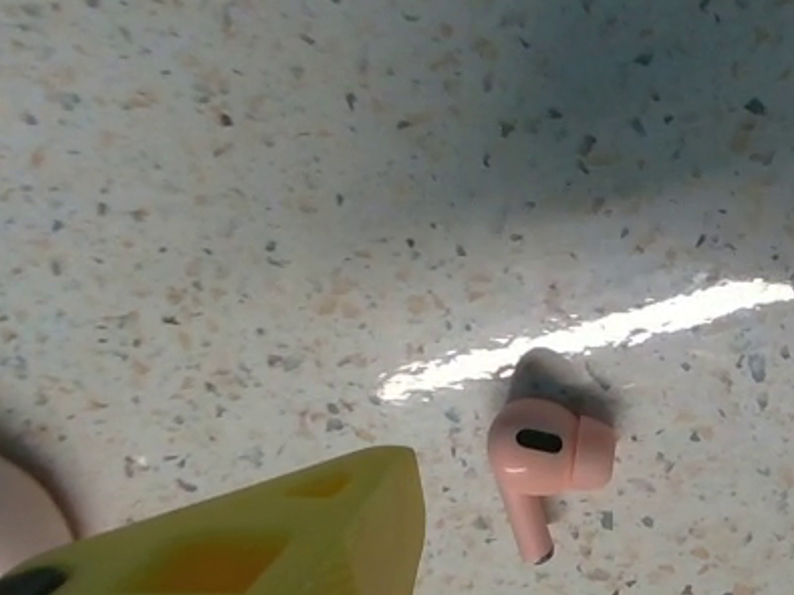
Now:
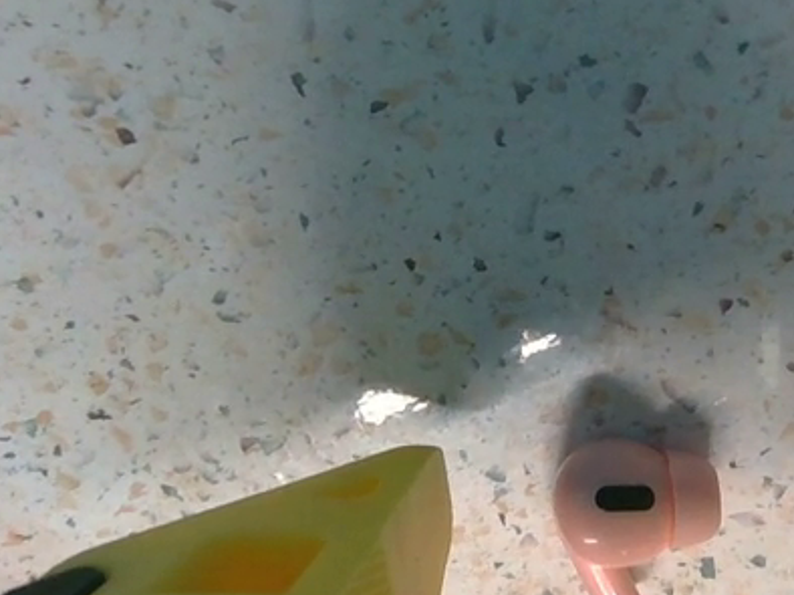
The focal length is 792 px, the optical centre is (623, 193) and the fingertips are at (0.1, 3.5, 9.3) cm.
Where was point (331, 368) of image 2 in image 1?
[342, 312]
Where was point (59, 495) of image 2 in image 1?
[132, 377]
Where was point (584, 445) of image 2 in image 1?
[519, 399]
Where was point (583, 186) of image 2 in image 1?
[542, 204]
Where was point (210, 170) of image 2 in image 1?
[279, 153]
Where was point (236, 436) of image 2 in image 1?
[266, 353]
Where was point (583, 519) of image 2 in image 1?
[506, 451]
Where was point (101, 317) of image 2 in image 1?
[185, 247]
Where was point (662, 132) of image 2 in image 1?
[603, 172]
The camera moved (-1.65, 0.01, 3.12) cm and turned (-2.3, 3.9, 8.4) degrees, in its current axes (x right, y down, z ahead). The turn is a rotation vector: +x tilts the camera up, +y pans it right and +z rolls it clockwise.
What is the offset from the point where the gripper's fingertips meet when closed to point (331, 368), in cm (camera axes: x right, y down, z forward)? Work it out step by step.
In image 1: (342, 312)
Lens distortion: small
With the camera's turn undone = (342, 312) rotated by (2.3, -3.9, -8.4) degrees = (301, 327)
Disparity in y = 327 − 368 = -41 px
Pixels from centre = 327 − 193 = 134 px
Depth = (focal length × move down − pixels from centre × move ahead) ÷ disparity = (792 × 0.01 − 134 × 3.12) ÷ (-41) = (7.92 − 418.08) ÷ (-41) = -410.16 ÷ (-41) = 10.0 cm
Right of the camera = (x − centre x) × depth ÷ focal length = (331 − 623) × 10.0 ÷ 792 = -3.7 cm
Down from the camera = (y − centre y) × depth ÷ focal length = (368 − 193) × 10.0 ÷ 792 = 2.2 cm
From the fingertips = (right, down, depth) − fingertips = (-3.7, 2.2, 10.0) − (0.1, 3.5, 9.3) = (-3.8, -1.3, 0.7) cm
Between the fingers? maybe
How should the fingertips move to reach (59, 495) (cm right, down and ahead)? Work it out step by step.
In image 1: (132, 377)
Lens distortion: small
With the camera's turn undone = (132, 377) rotated by (2.3, -3.9, -8.4) degrees = (92, 427)
Disparity in y = 427 − 495 = -68 px
Pixels from centre = 427 − 193 = 234 px
Depth = (focal length × move down − pixels from centre × move ahead) ÷ disparity = (792 × 0.01 − 234 × 3.12) ÷ (-68) = (7.92 − 730.08) ÷ (-68) = -722.16 ÷ (-68) = 10.6 cm
Right of the camera ≈ -7.7 cm
Down from the camera ≈ 4.1 cm
From the fingertips = (right, down, depth) − fingertips = (-7.7, 4.1, 10.6) − (0.1, 3.5, 9.3) = (-7.8, 0.6, 1.3) cm
Between the fingers? no
